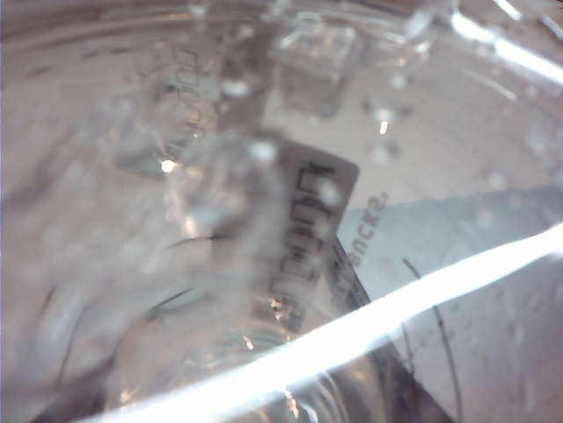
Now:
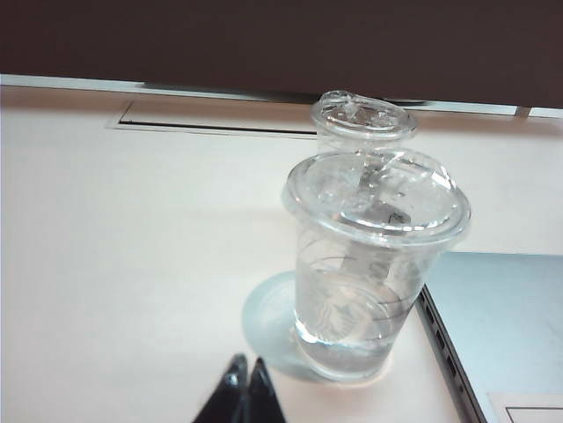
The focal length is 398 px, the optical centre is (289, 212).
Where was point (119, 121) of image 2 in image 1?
out of view
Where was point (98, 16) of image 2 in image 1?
out of view
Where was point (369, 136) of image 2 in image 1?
out of view
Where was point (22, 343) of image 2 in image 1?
out of view
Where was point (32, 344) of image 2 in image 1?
out of view
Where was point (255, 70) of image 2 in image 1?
out of view
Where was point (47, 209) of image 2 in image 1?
out of view
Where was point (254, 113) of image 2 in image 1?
out of view
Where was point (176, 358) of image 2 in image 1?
out of view
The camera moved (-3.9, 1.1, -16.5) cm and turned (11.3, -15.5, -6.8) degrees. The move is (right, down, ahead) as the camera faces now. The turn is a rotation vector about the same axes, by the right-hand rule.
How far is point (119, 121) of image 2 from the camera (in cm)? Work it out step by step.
In image 1: out of view, so can't triangulate
Depth ≈ 57.7 cm
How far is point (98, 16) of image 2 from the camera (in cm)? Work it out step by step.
In image 1: out of view, so can't triangulate
Depth ≈ 60.0 cm
